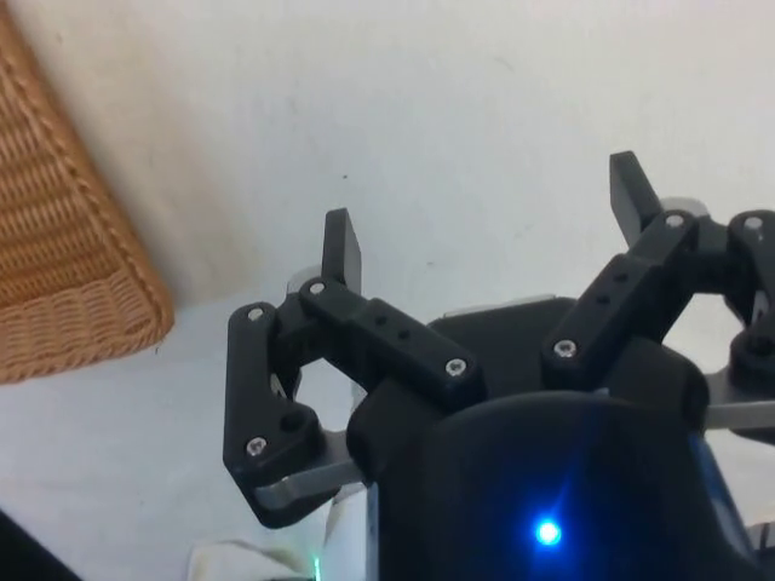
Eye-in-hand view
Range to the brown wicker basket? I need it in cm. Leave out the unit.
52.2
